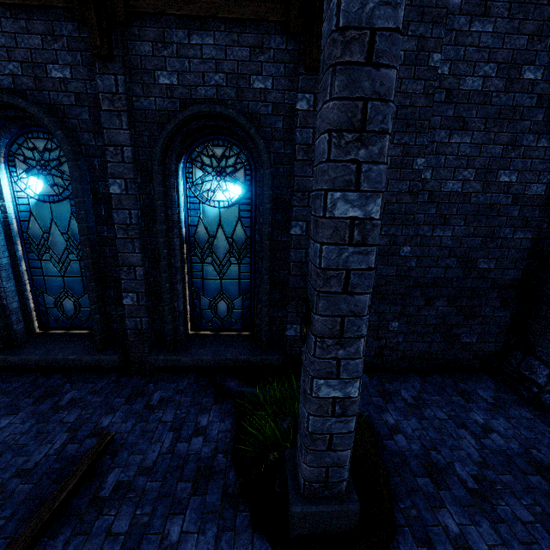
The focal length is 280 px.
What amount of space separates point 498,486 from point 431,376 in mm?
2294

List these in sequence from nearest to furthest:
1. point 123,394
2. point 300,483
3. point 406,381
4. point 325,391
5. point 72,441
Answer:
point 325,391, point 300,483, point 72,441, point 123,394, point 406,381

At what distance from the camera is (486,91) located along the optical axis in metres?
4.41

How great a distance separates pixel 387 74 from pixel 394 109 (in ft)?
10.3

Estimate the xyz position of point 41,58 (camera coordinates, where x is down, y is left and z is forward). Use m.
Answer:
(-3.18, 3.42, 4.03)

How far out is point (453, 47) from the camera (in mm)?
4230

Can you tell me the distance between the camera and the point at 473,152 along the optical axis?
464cm

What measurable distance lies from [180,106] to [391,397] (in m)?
6.08

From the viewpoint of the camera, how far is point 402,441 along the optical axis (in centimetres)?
408

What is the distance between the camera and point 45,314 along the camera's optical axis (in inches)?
215

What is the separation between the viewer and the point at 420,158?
4.63 m

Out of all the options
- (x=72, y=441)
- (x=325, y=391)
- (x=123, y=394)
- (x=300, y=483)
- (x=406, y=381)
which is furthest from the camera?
(x=406, y=381)

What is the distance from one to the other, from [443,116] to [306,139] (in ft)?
7.49

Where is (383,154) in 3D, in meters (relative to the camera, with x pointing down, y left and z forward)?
(-0.86, -0.78, 1.96)

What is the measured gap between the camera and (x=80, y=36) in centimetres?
399

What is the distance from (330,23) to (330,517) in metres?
4.18

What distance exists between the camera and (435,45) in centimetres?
421

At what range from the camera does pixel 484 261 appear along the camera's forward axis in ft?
16.9

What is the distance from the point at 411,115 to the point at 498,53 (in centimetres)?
155

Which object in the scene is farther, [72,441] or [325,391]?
[72,441]

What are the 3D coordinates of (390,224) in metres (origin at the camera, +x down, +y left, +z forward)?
(-0.90, -2.06, 4.90)

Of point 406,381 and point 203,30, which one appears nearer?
point 203,30

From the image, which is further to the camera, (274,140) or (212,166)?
(212,166)
